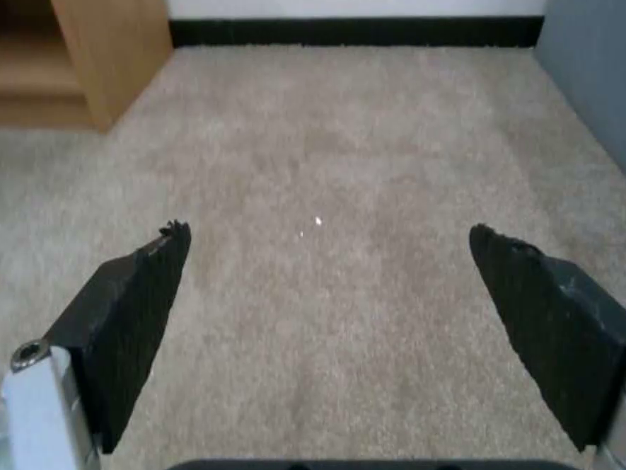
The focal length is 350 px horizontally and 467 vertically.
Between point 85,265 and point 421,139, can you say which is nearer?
point 85,265

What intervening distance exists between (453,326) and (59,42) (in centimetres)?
79.7

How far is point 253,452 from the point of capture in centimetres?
27.4

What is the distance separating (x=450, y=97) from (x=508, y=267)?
597 mm

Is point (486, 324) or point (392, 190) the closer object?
point (486, 324)

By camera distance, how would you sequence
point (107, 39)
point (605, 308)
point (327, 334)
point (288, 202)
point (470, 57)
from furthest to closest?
point (470, 57)
point (107, 39)
point (288, 202)
point (327, 334)
point (605, 308)

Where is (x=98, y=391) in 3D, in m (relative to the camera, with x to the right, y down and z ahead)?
(-0.045, 0.025, 0.071)

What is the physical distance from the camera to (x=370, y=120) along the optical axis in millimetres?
590

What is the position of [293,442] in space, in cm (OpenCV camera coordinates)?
(-1.6, 12.6, 27.8)

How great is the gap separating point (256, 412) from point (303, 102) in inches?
17.70

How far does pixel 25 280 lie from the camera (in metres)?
0.386

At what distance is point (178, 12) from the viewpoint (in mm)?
791

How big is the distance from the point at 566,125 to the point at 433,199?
0.293 m

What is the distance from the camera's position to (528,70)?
2.279 feet

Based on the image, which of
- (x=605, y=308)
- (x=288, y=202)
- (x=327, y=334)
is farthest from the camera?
(x=288, y=202)

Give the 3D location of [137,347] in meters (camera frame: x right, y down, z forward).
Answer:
(-0.045, 0.022, 0.087)

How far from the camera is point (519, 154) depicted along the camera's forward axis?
0.520m

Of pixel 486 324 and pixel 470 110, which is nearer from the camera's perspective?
pixel 486 324

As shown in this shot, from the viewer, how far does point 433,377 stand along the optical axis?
1.017 feet

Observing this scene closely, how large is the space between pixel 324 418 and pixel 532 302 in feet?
0.743

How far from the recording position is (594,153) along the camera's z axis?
1.695ft

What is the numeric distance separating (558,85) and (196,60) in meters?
0.733

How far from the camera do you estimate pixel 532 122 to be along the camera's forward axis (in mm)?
576
